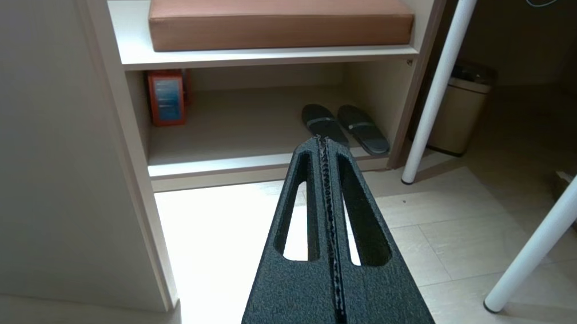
depth to the spot at (373, 113) = 133 cm.
farther item, the spot at (269, 34) vs the spot at (501, 135) = The spot at (501, 135).
viewer distance to the spot at (418, 156) = 115 cm.
d(the spot at (269, 34), the spot at (501, 22)) = 121 cm.
